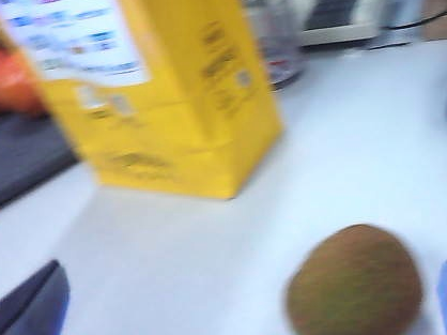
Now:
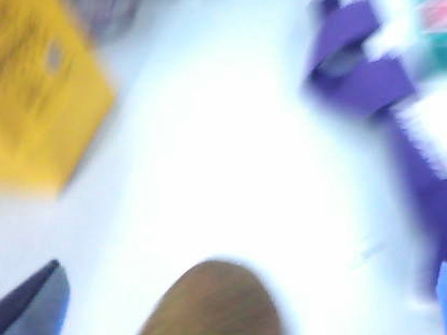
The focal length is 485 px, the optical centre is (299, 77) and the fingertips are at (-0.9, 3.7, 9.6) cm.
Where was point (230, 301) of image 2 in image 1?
[375, 247]
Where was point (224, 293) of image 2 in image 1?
[370, 241]
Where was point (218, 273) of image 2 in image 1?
[367, 231]
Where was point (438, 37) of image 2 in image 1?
out of view
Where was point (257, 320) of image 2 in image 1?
[397, 267]
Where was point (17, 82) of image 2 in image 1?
[217, 87]
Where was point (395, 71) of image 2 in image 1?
out of view
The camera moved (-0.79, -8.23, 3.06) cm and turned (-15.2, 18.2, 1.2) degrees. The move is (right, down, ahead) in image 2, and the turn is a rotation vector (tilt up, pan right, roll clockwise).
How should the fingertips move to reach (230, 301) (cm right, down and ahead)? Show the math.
In image 1: (375, 247)
Lens distortion: small
Without the rotation = (375, 247) rotated by (15.2, -18.2, -1.2) degrees = (221, 111)
Parallax in y = 111 - 301 = -190 px
Pixels from centre = 111 - 77 = 34 px
Depth = (focal length × move down - pixels from centre × move ahead) / parallax = (485 × (-8.23) - 34 × 3.06) / (-190) = (-3991.55 - 104.04) / (-190) = -4095.59 / (-190) = 21.6 cm
Right of the camera = (x - centre x) × depth / focal length = (230 - 299) × 21.6 / 485 = -3.1 cm
Down from the camera = (y - centre y) × depth / focal length = (301 - 77) × 21.6 / 485 = 10.0 cm
From the fingertips = (right, down, depth) - fingertips = (-3.1, 10.0, 21.6) - (-0.9, 3.7, 9.6) = (-2.2, 6.3, 12.0) cm
Between the fingers? no
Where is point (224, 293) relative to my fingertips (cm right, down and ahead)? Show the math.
In image 1: (370, 241)
Lens distortion: small
Without the rotation = (370, 241) rotated by (15.2, -18.2, -1.2) degrees = (216, 106)
Parallax in y = 106 - 293 = -187 px
Pixels from centre = 106 - 77 = 29 px
Depth = (focal length × move down - pixels from centre × move ahead) / parallax = (485 × (-8.23) - 29 × 3.06) / (-187) = (-3991.55 - 88.74) / (-187) = -4080.29 / (-187) = 21.8 cm
Right of the camera = (x - centre x) × depth / focal length = (224 - 299) × 21.8 / 485 = -3.4 cm
Down from the camera = (y - centre y) × depth / focal length = (293 - 77) × 21.8 / 485 = 9.7 cm
From the fingertips = (right, down, depth) - fingertips = (-3.4, 9.7, 21.8) - (-0.9, 3.7, 9.6) = (-2.5, 6.0, 12.2) cm
Between the fingers? no
